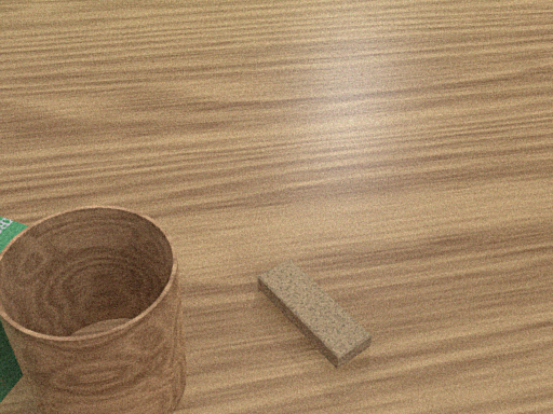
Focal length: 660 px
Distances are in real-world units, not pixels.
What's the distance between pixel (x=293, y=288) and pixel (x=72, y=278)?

About 10.7 cm

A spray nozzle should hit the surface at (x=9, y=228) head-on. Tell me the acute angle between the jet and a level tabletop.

About 90°

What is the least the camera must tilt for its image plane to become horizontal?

About 48°

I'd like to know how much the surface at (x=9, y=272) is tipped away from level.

About 90°

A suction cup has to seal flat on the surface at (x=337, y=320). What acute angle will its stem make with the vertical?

About 0°

